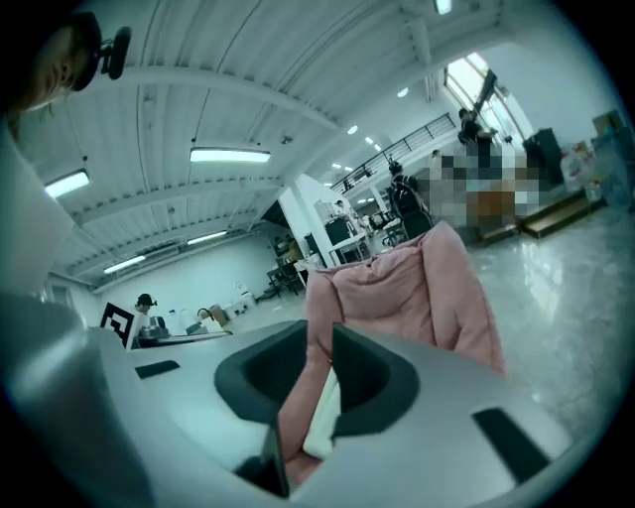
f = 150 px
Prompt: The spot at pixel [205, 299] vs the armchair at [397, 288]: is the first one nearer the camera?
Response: No.

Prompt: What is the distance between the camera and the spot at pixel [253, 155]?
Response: About 182 cm.

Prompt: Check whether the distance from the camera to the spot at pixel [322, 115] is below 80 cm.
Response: No.

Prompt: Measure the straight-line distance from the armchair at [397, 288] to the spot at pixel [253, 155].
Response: About 235 cm.

